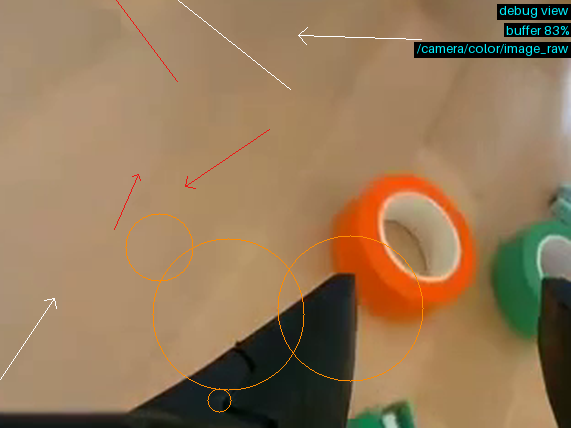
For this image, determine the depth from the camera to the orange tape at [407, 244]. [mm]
It's roughly 274 mm from the lens.
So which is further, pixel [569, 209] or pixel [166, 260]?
Pixel [569, 209] is the farther one.
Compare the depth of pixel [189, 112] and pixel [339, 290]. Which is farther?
I'd go with pixel [189, 112].
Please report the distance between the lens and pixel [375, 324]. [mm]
I'd estimate 254 mm.
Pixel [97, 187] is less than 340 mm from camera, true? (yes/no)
yes
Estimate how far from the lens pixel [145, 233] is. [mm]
Close to 233 mm.
